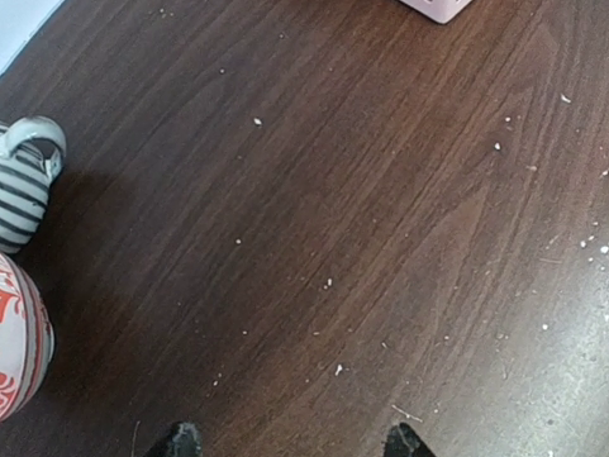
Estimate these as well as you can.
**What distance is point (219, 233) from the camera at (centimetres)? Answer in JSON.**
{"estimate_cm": 25.1}

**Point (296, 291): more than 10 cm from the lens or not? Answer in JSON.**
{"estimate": true}

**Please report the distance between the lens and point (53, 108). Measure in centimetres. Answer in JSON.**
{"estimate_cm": 30.8}

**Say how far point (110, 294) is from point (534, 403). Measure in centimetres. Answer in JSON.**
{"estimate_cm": 26.2}

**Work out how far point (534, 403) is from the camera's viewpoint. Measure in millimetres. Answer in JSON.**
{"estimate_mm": 196}

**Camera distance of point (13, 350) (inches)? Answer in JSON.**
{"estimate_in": 9.4}

